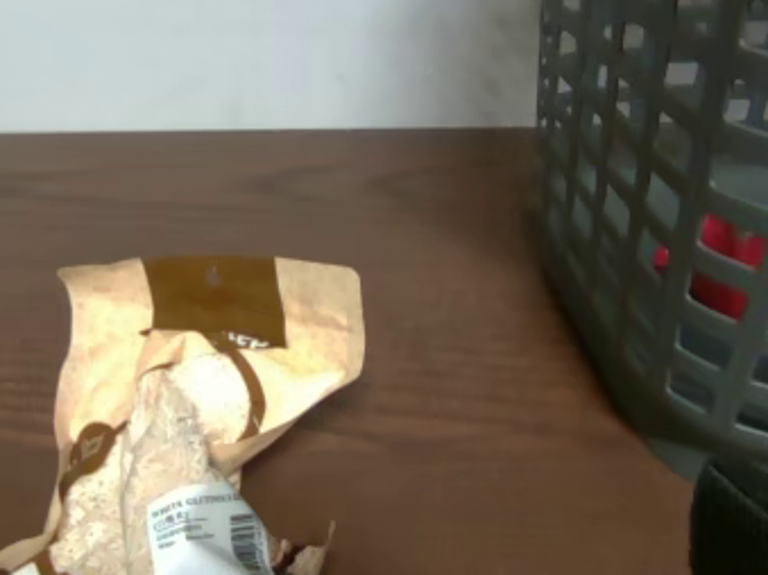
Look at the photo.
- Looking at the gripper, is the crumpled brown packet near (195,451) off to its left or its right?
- left
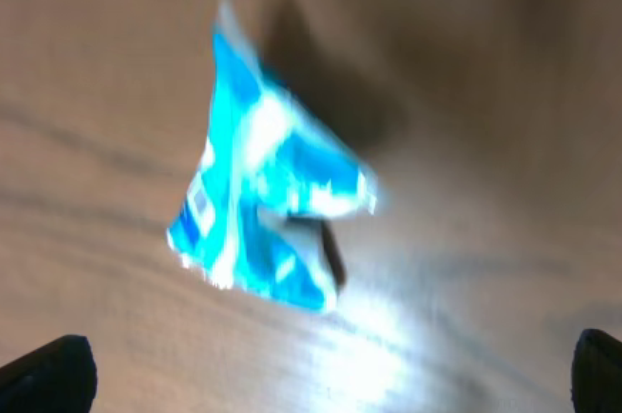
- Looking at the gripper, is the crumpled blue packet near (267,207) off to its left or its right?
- left
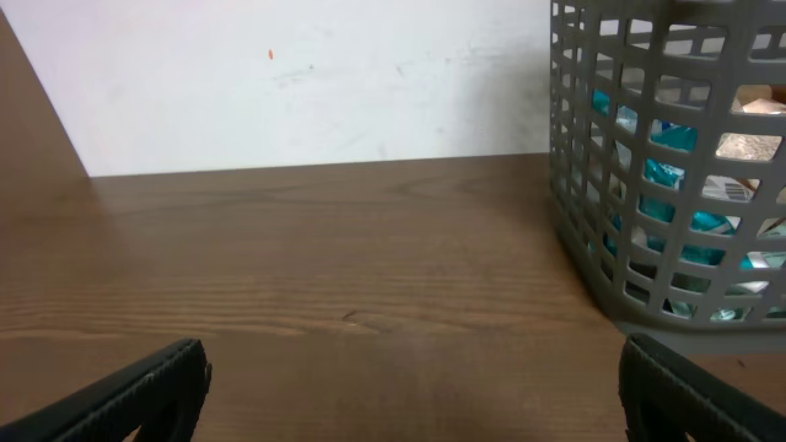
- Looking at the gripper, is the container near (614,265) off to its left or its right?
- right
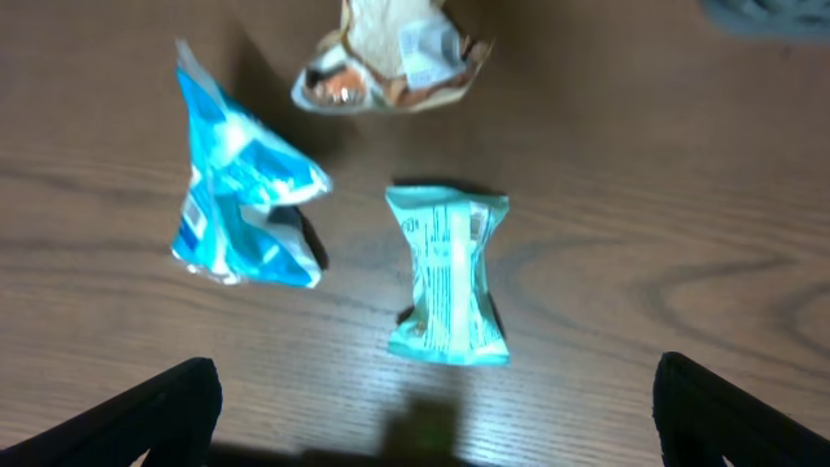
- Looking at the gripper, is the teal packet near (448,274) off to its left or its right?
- right
